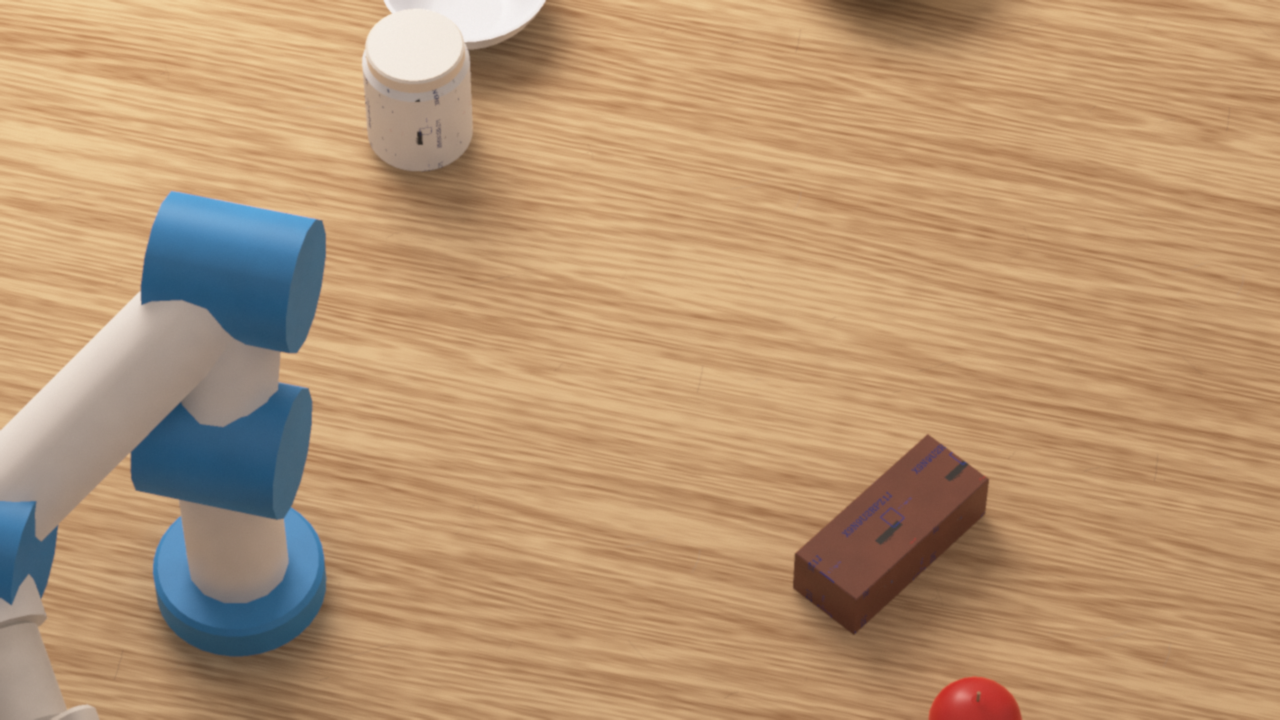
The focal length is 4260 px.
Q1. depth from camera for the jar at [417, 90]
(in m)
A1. Roughly 3.38 m from the viewpoint.

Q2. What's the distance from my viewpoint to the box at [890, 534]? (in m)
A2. Estimated at 3.19 m.

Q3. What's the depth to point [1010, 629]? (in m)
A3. 3.19 m, roughly.

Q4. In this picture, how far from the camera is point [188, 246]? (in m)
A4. Roughly 2.96 m from the viewpoint.

